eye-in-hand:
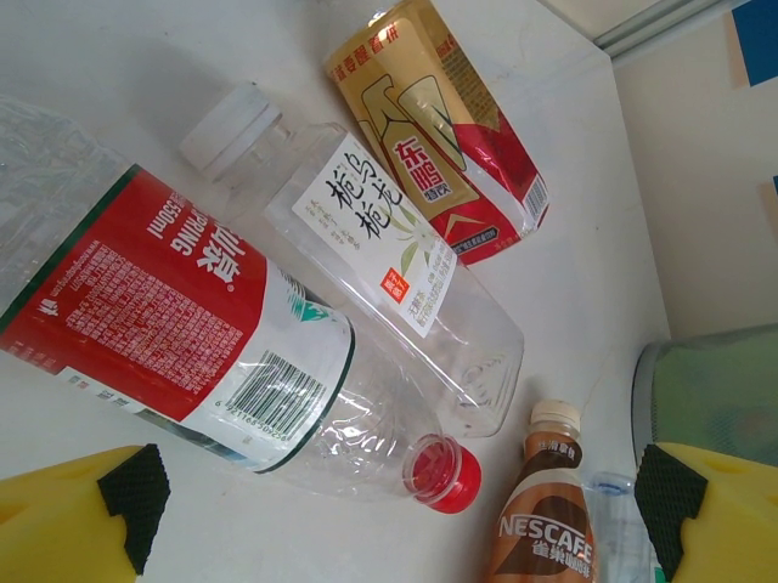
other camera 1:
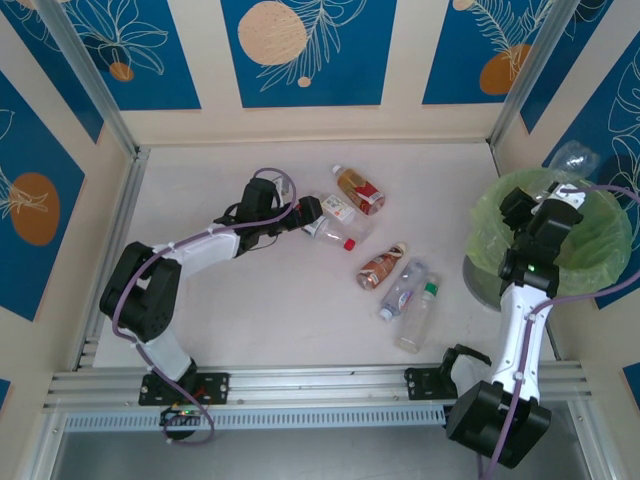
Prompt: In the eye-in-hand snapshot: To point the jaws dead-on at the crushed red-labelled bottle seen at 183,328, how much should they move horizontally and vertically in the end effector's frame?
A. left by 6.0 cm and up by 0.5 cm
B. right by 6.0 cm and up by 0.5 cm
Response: A.

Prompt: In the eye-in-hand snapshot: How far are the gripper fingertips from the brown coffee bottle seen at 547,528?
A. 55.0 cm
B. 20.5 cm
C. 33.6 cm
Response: B.

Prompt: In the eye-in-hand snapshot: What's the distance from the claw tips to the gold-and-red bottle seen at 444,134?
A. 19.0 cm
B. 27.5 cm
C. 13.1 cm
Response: A.

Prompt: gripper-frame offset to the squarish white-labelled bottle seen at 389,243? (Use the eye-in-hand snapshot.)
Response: Left by 0.3 cm, up by 0.2 cm and forward by 12.4 cm.

